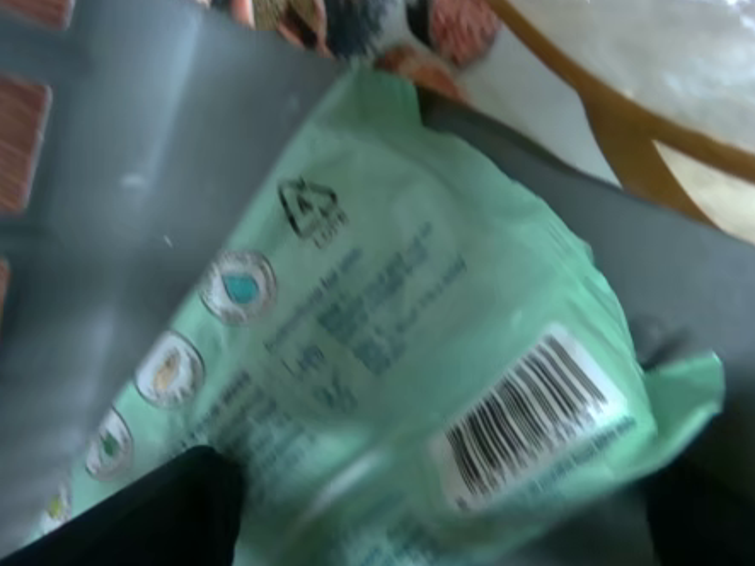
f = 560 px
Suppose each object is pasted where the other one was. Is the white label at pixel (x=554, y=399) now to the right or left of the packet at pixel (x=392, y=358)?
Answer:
Left.
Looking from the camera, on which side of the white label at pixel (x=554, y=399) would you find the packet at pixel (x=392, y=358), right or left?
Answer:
Left.
